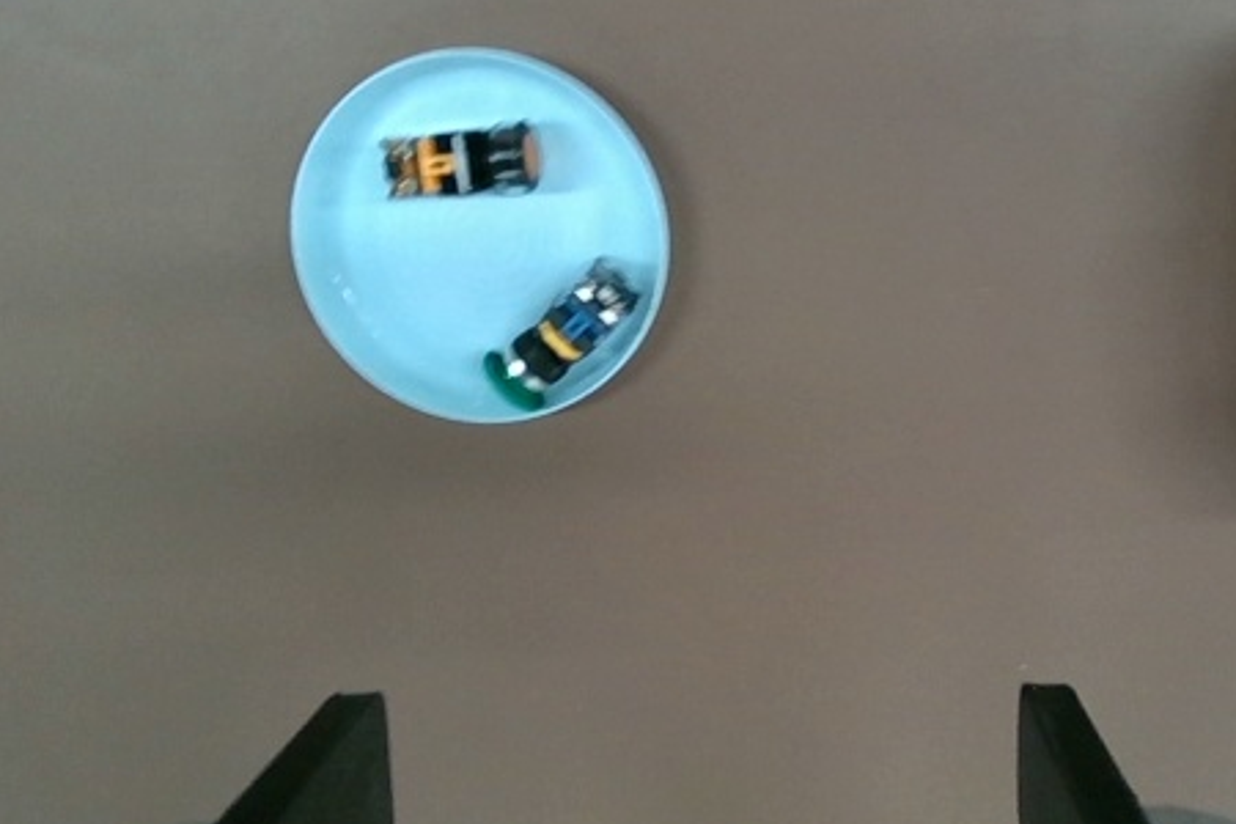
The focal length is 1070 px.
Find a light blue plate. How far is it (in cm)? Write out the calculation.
Pixel: (418, 287)
Edges: (292, 236), (668, 236)
Apparent span = 668 − 292 = 376 px
Physical span ≈ 18.6 cm
Depth = focal length × physical span / apparent span = 1070 × 18.6 / 376 = 52.9 cm
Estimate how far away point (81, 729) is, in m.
0.607
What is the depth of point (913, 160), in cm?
52.3
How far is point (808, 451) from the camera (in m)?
0.558
